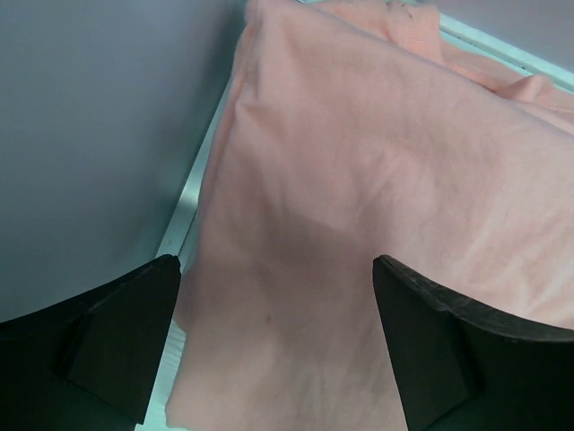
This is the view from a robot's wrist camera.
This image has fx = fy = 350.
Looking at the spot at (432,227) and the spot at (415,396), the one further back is the spot at (432,227).
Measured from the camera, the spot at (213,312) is 16cm away.
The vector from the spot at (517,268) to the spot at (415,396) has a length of 10cm.
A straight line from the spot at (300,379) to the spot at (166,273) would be 9cm long.
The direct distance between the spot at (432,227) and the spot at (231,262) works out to 9cm.
